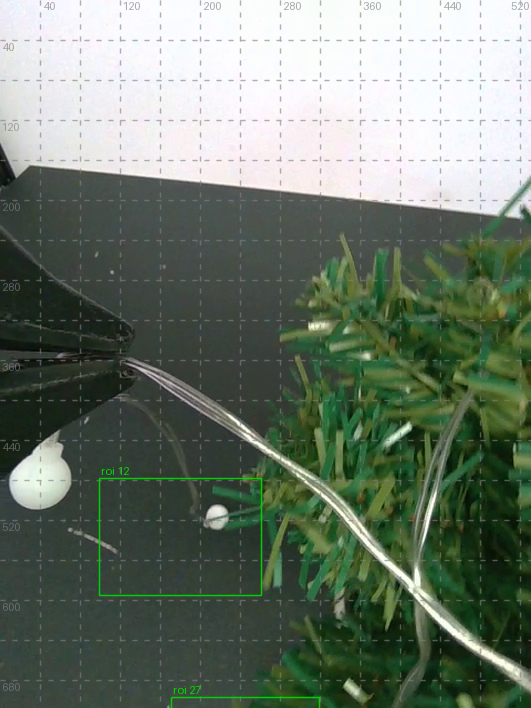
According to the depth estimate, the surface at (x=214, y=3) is 45.3 centimeters from the camera.
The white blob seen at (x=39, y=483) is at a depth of 32.2 centimeters.
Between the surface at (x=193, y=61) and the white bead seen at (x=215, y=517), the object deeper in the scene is the surface at (x=193, y=61).
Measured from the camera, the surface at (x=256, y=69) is 49.2 centimeters away.
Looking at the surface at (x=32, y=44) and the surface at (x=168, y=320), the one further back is the surface at (x=32, y=44).
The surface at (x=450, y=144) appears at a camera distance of 51.4 centimeters.
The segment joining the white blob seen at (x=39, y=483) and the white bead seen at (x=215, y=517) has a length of 13.6 centimeters.
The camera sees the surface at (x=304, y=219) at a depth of 55.4 centimeters.
